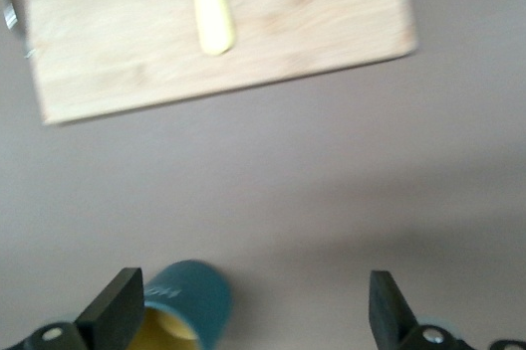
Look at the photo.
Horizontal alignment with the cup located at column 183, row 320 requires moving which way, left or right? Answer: Left.
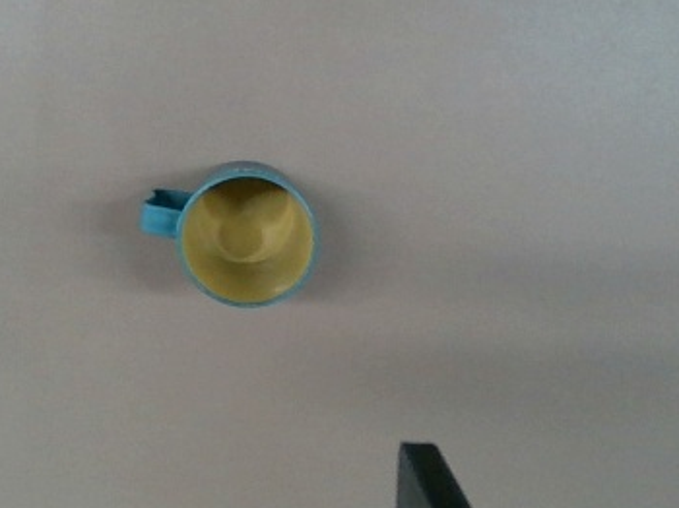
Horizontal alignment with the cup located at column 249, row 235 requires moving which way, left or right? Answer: Right.
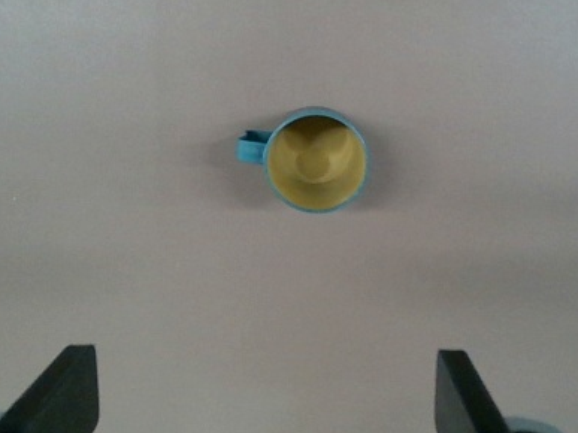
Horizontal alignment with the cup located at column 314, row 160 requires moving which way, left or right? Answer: Right.
